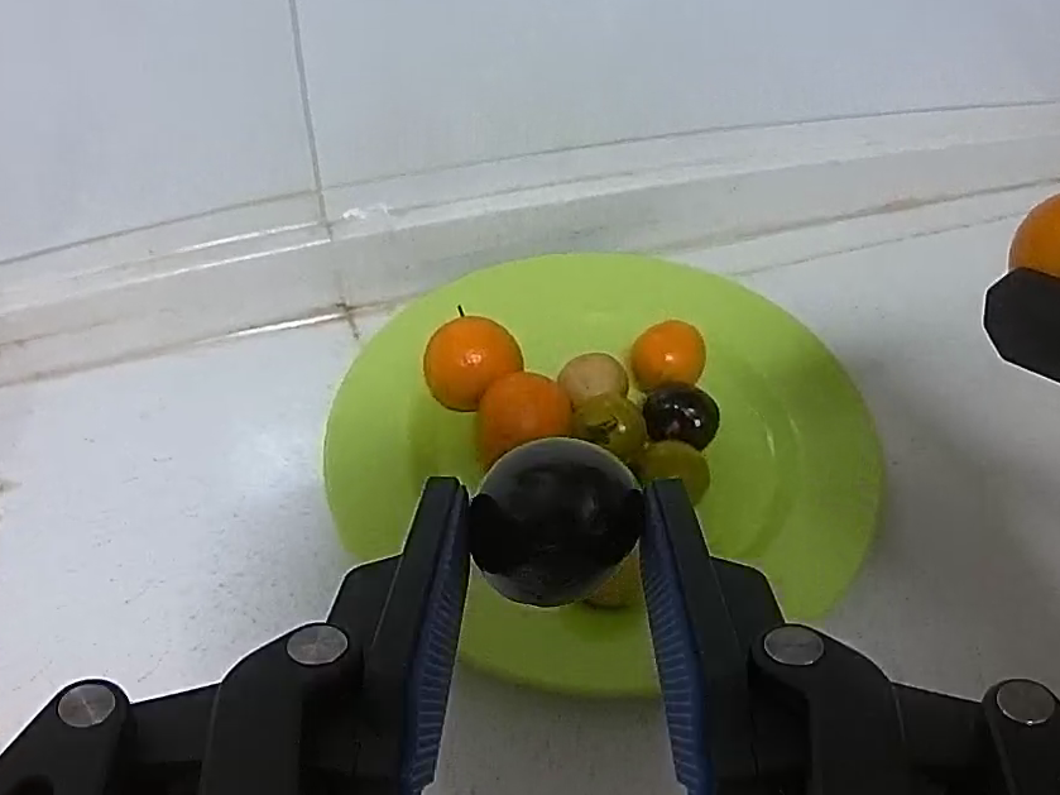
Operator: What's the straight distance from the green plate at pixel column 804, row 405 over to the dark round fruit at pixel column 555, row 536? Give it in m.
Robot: Roughly 0.230 m.
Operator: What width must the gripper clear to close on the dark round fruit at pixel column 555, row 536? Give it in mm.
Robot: 28 mm
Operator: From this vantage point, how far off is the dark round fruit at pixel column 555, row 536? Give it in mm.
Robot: It's 111 mm away.
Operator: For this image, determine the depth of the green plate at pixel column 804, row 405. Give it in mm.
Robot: 315 mm from the camera.
